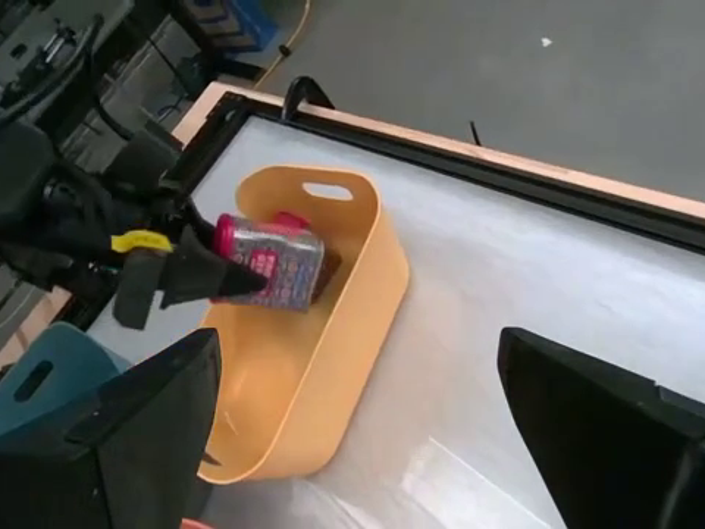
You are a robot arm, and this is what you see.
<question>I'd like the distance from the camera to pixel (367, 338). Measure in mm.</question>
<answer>420</answer>
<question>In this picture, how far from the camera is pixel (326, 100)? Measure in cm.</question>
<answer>73.3</answer>
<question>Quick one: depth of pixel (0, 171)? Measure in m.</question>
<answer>0.237</answer>
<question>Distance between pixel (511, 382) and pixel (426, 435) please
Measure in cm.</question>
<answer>33.1</answer>
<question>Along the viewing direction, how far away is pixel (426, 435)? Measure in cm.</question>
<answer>41.0</answer>
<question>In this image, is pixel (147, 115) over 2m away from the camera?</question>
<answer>Yes</answer>
